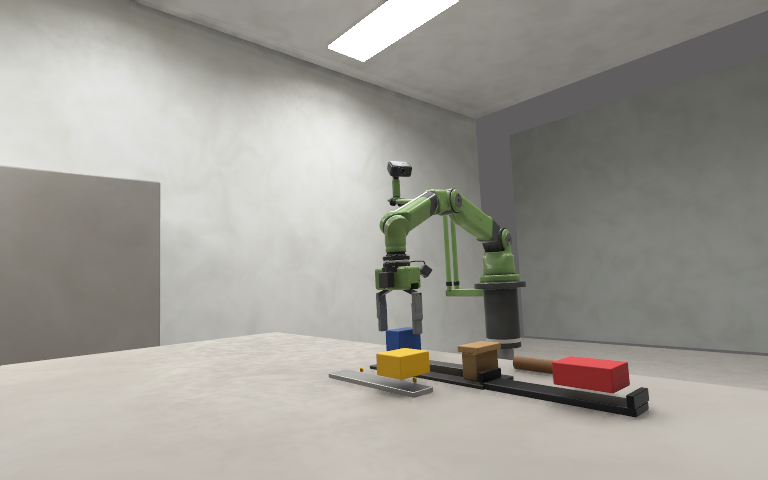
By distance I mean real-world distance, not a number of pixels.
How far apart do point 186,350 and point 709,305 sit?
579.0cm

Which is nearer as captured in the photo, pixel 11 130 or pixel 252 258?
pixel 11 130

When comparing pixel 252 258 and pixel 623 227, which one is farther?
pixel 623 227

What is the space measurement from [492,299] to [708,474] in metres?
1.00

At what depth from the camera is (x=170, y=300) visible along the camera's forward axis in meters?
3.43

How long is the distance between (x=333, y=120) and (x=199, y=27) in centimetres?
148.6

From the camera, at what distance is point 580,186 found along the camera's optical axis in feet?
20.68

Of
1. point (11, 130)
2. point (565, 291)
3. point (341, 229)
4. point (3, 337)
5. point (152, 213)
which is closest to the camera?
point (3, 337)

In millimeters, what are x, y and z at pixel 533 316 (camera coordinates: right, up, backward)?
(2318, -1186, -6796)

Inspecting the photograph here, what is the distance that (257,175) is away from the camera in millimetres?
4025

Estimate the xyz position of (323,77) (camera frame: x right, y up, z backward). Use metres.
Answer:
(-0.640, 1.720, -4.639)

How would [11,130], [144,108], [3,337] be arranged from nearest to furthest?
[3,337], [11,130], [144,108]

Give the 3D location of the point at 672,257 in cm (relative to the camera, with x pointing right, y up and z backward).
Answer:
(356.9, -21.6, -542.2)

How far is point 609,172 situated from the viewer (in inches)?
236.60

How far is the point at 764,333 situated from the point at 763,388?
1808mm

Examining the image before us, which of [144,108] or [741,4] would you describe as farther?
[741,4]

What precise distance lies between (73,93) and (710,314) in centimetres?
663.7

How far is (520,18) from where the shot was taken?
3.94m

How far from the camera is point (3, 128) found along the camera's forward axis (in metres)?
2.86

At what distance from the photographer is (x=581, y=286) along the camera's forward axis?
6253mm

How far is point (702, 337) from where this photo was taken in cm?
517.1

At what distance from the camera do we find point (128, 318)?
8.445ft

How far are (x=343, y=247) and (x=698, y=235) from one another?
4225mm
